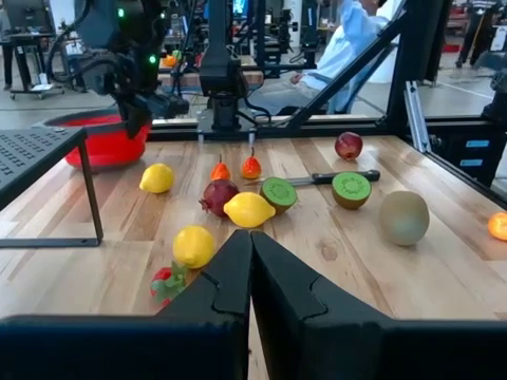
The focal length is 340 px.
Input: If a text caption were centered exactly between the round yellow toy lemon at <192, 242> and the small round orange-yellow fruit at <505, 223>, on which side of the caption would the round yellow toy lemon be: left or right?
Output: left
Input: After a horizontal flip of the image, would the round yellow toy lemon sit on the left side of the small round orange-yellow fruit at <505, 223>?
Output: no
